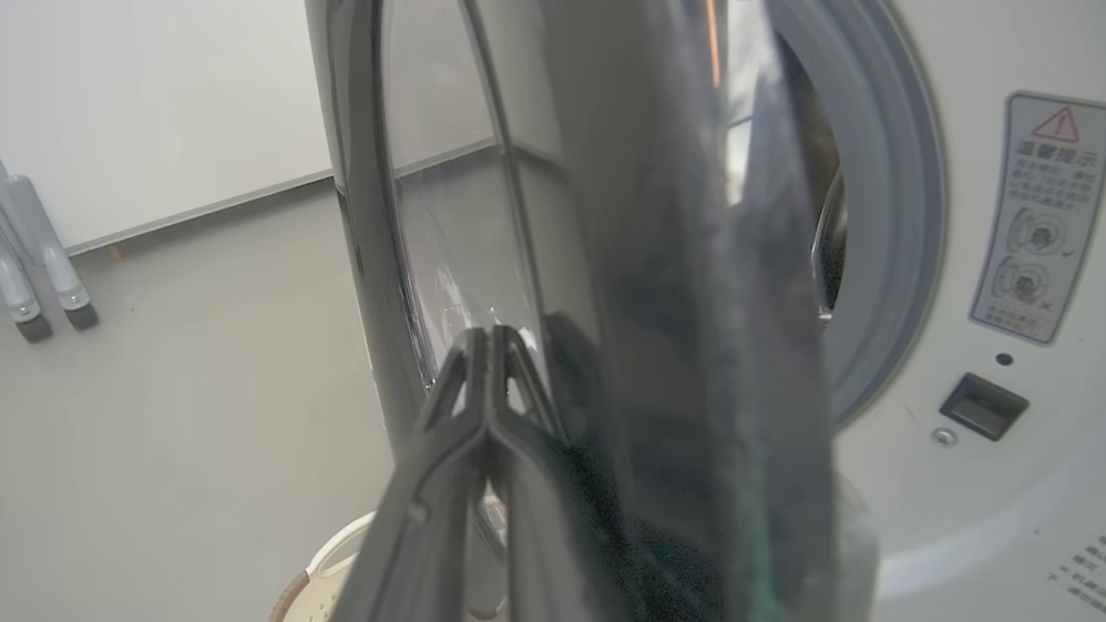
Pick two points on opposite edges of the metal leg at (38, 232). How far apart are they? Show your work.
Physical size ≈ 28.8 cm
Edges: (11, 177), (86, 327)
Size in the image = √((86 - 11)² + (327 - 177)²) = 168 px
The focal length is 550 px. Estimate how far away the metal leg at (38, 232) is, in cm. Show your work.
Depth = focal length · physical size / size in the image = 550 · 28.8 / 168 = 94.3 cm
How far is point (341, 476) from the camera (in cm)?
73.3
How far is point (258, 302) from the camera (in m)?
1.033
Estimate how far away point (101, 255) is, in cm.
113.8
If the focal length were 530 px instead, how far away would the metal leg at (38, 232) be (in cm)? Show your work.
Depth = focal length · physical size / size in the image = 530 · 28.8 / 168 = 90.9 cm
